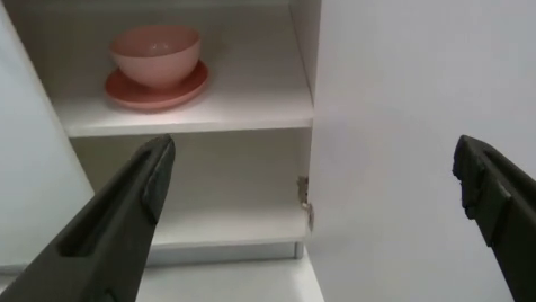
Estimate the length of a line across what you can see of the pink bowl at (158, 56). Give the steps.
Actual span ≈ 12.2 cm
Endpoints: (113, 56), (198, 56)
Span in the image = 198 - 113 = 85 px
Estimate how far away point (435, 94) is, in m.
0.234
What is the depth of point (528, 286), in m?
0.084
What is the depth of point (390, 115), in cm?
30.0
